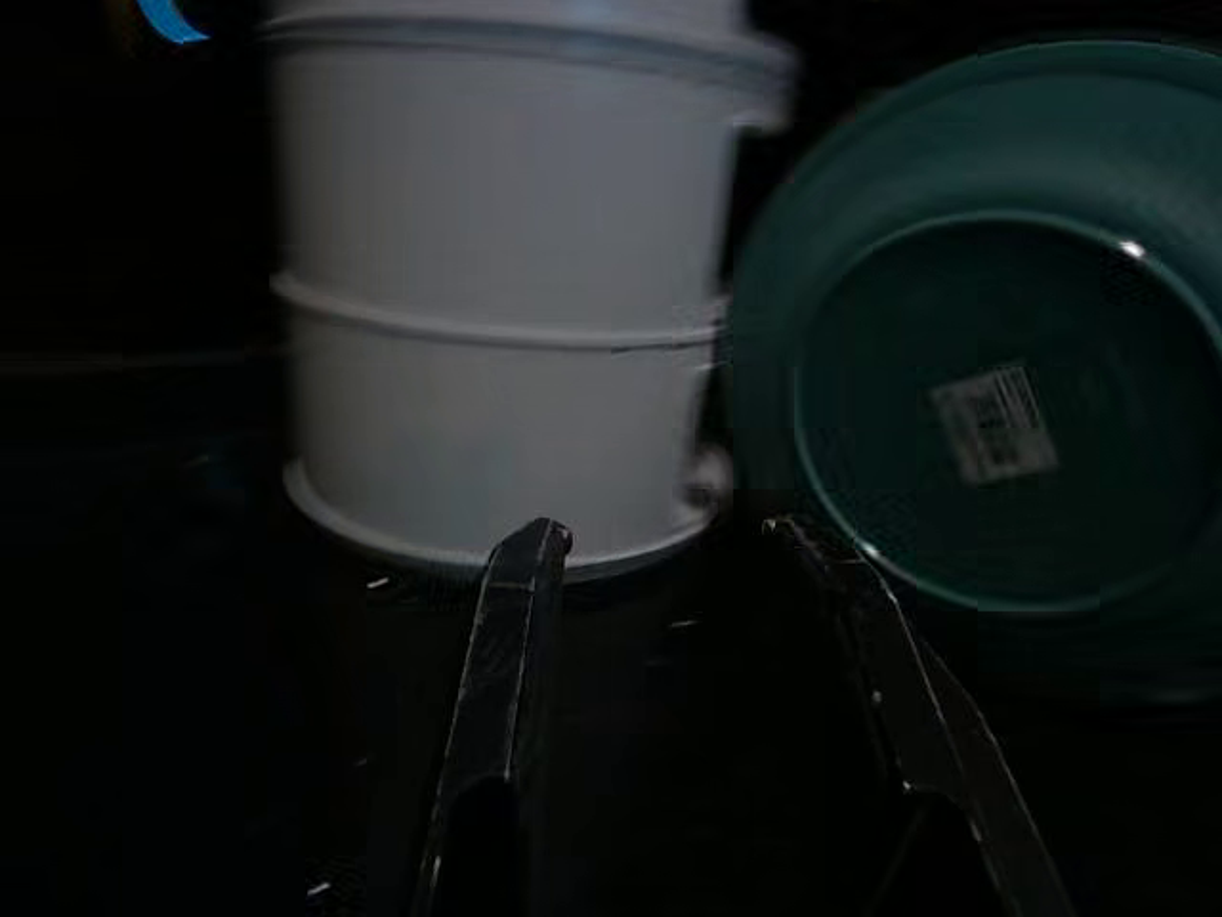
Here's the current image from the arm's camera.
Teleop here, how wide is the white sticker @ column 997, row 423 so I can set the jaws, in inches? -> 1.2 inches
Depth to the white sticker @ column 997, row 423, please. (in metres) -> 0.255 metres
